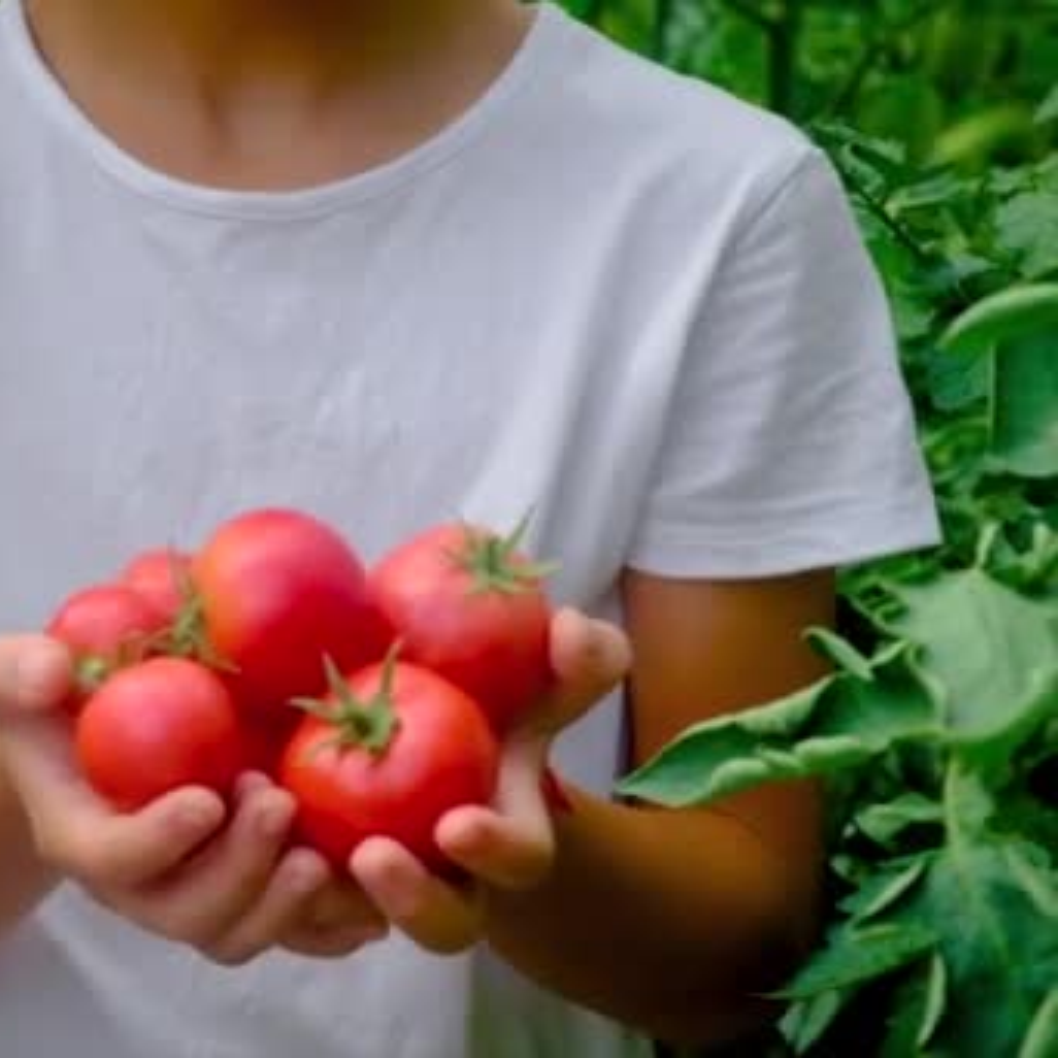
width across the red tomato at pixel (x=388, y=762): 7 centimeters.
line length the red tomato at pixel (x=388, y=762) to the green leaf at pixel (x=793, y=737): 16 centimeters.
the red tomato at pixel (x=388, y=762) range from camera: 195 centimeters.
